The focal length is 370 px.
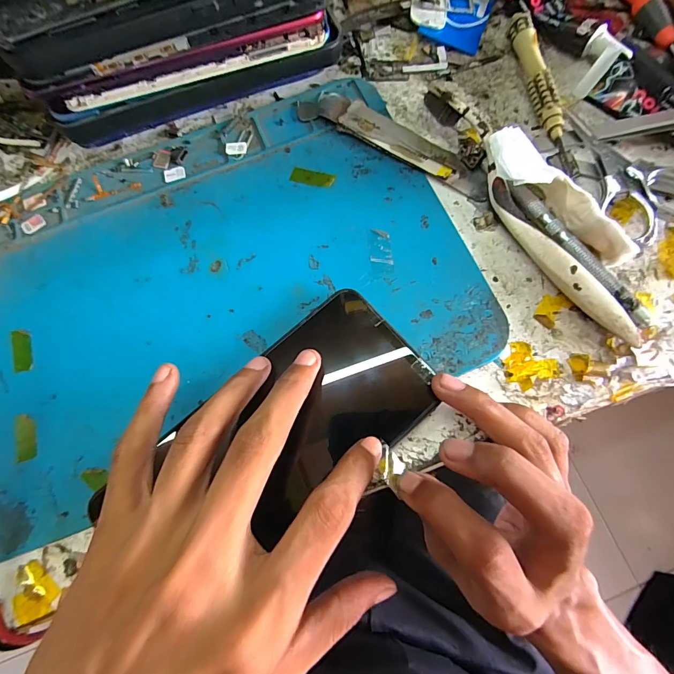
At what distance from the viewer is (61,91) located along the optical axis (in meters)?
0.188

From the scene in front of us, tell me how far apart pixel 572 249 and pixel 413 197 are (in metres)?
0.088

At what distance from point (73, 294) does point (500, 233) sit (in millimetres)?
238

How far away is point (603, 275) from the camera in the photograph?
18.6cm

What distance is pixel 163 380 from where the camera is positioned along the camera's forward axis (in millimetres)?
159

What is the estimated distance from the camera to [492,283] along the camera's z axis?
198 millimetres

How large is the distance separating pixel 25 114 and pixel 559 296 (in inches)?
13.47

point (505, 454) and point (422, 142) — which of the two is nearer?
point (505, 454)

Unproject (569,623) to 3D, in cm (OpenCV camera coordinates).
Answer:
(12.4, 15.3, 19.8)

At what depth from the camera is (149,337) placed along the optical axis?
19.8 cm

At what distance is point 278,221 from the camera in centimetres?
21.1

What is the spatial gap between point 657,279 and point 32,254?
34.4 centimetres

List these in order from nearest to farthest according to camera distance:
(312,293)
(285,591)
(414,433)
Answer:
(285,591) < (414,433) < (312,293)

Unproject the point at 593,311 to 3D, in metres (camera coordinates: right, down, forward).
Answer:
(0.123, -0.012, 0.177)

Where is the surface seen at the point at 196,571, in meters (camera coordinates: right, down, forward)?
(-0.042, 0.070, 0.111)

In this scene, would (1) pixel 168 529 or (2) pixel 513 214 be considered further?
(2) pixel 513 214

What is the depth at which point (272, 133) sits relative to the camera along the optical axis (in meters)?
0.227

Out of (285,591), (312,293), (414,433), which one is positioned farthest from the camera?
(312,293)

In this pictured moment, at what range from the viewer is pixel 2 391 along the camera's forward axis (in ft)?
0.626

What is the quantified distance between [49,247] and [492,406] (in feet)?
0.828

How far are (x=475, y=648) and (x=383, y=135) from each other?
0.434 metres

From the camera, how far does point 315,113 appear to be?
9.01 inches

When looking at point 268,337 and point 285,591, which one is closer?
point 285,591
